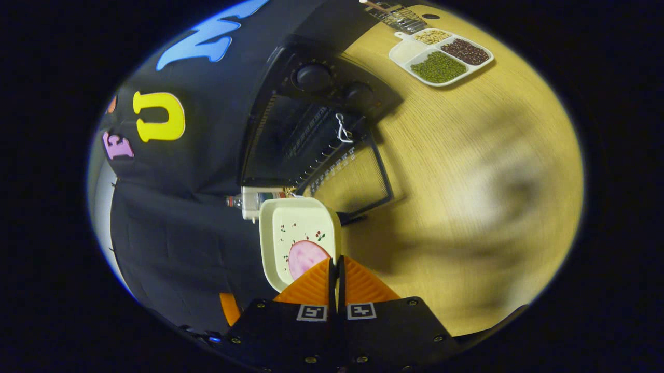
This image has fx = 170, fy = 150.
the ham slice @ (305, 256) depth (from camera) (cm)	19
the worktop @ (467, 171) depth (from camera) (cm)	14
the dish @ (291, 228) depth (from camera) (cm)	22
the surface at (388, 88) depth (from camera) (cm)	17
the surface at (431, 170) depth (from camera) (cm)	18
the surface at (249, 76) depth (from camera) (cm)	32
sensor-to-surface at (307, 73) distance (cm)	13
